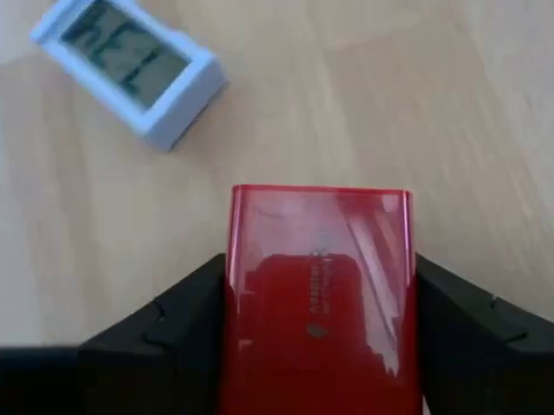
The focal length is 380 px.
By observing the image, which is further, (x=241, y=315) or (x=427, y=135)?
(x=427, y=135)

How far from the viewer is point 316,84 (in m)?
0.129

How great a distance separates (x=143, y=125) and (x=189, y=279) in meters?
0.058

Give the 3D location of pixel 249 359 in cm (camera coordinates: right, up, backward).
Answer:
(-0.6, -3.2, -8.0)

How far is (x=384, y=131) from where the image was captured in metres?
0.122

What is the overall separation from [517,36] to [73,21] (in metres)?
0.152

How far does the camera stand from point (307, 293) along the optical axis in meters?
0.083

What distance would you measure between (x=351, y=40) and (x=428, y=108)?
3.6cm

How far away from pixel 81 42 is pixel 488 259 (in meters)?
0.153

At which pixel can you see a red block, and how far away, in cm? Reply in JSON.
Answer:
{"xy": [322, 294], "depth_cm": 8.3}

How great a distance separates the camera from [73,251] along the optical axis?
0.133 m

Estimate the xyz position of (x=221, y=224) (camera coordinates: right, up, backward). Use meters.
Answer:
(-0.019, -0.006, -0.126)

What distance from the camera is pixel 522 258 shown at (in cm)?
10.9

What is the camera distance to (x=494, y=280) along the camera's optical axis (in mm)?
109

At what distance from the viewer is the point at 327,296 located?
0.271ft

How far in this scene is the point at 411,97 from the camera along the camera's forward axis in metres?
0.123

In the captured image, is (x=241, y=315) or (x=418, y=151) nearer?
(x=241, y=315)

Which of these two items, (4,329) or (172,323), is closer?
(172,323)
